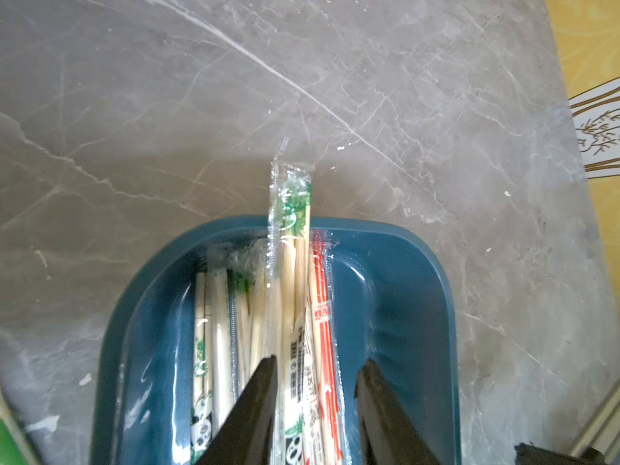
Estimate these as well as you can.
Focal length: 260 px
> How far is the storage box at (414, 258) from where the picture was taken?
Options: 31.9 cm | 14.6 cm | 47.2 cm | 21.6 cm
14.6 cm
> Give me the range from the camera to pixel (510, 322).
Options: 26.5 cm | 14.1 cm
26.5 cm
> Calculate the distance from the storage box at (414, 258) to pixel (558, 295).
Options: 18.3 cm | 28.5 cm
28.5 cm
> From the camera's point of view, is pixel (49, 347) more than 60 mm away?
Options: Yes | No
Yes
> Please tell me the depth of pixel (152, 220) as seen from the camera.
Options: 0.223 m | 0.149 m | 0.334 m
0.149 m
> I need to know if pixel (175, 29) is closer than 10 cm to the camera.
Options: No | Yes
No
